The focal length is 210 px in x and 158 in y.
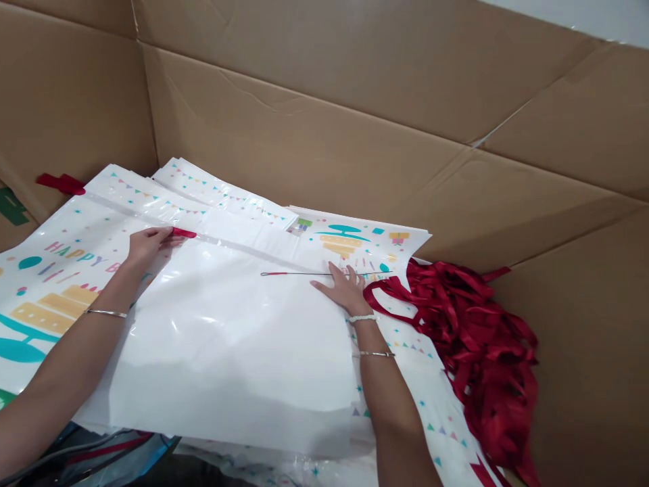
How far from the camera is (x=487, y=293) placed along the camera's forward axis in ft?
2.225

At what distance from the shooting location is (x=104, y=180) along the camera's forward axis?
0.376 metres

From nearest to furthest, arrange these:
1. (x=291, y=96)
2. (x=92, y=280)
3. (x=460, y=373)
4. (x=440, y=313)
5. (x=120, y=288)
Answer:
1. (x=120, y=288)
2. (x=92, y=280)
3. (x=291, y=96)
4. (x=460, y=373)
5. (x=440, y=313)

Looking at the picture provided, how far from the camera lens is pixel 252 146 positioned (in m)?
0.509

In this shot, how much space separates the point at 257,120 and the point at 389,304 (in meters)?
0.664

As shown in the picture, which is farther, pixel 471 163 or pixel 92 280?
pixel 471 163

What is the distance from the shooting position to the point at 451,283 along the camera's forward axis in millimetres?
666

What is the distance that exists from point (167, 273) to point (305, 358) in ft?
1.076

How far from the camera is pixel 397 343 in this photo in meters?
0.472

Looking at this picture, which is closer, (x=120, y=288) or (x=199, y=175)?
(x=120, y=288)

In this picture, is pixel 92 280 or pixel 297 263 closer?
pixel 92 280

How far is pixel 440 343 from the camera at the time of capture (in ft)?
1.787

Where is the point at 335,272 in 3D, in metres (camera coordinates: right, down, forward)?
(0.021, 0.101, 0.559)

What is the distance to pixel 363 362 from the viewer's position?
39.7cm

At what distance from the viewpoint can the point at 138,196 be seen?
1.391 ft

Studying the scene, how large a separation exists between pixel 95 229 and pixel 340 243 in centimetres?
63.4

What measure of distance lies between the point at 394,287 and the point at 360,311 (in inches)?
8.02

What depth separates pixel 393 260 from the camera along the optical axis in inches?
27.95

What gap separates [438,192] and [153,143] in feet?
2.392

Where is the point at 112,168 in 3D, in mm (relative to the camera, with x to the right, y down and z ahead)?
(-470, -222, 385)

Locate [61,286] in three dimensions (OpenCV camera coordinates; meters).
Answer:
(-0.477, 0.105, 0.291)

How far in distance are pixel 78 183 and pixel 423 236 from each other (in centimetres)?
83.7

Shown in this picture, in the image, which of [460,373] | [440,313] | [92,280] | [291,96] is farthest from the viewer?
[440,313]
